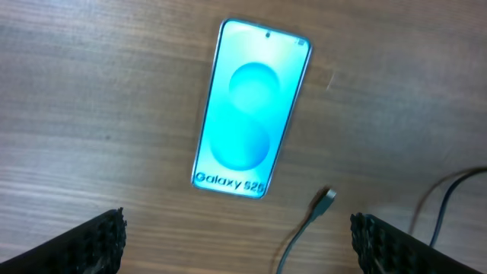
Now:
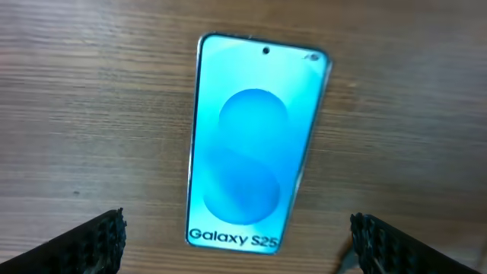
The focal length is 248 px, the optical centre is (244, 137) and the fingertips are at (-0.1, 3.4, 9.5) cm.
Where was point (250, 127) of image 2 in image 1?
[252, 92]
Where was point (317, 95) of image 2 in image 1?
[301, 72]
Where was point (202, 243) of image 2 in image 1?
[205, 186]
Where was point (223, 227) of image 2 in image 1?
[223, 172]
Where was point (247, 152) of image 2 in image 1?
[248, 112]
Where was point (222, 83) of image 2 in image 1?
[235, 56]
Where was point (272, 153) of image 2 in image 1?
[266, 114]
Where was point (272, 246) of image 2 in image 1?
[259, 191]
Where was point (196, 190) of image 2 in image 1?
[206, 139]
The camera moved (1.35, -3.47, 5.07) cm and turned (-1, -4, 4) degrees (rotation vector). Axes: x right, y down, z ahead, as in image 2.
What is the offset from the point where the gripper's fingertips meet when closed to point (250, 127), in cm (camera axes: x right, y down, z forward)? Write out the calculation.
In image 1: (252, 92)
Lens distortion: small
With the camera's turn undone = (252, 92) rotated by (1, 4, -4) degrees = (266, 86)
Parallax in y = 86 - 127 = -41 px
Pixels from centre = 86 - 137 = -51 px
Depth = (focal length · move down - pixels from centre · move ahead) / parallax = (248 · (-3.47) - (-51) · 5.07) / (-41) = (-860.56 - (-258.57)) / (-41) = -601.99 / (-41) = 14.7 cm
Right of the camera = (x - centre x) · depth / focal length = (250 - 244) · 14.7 / 248 = 0.4 cm
Down from the camera = (y - centre y) · depth / focal length = (127 - 137) · 14.7 / 248 = -0.6 cm
From the fingertips = (right, down, depth) - fingertips = (0.4, -0.6, 14.7) - (-0.1, 3.4, 9.5) = (0.5, -4.0, 5.2) cm
Would the fingertips close on that exact spot? no
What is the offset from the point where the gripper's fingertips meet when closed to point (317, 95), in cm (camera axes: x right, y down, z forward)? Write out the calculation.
In image 1: (301, 72)
Lens distortion: small
With the camera's turn undone = (301, 72) rotated by (1, 4, -4) degrees = (315, 62)
Parallax in y = 62 - 95 = -33 px
Pixels from centre = 62 - 137 = -75 px
Depth = (focal length · move down - pixels from centre · move ahead) / parallax = (248 · (-3.47) - (-75) · 5.07) / (-33) = (-860.56 - (-380.25)) / (-33) = -480.31 / (-33) = 14.6 cm
Right of the camera = (x - centre x) · depth / focal length = (317 - 244) · 14.6 / 248 = 4.3 cm
Down from the camera = (y - centre y) · depth / focal length = (95 - 137) · 14.6 / 248 = -2.5 cm
From the fingertips = (right, down, depth) - fingertips = (4.3, -2.5, 14.6) - (-0.1, 3.4, 9.5) = (4.4, -5.9, 5.1) cm
Would the fingertips close on that exact spot? no
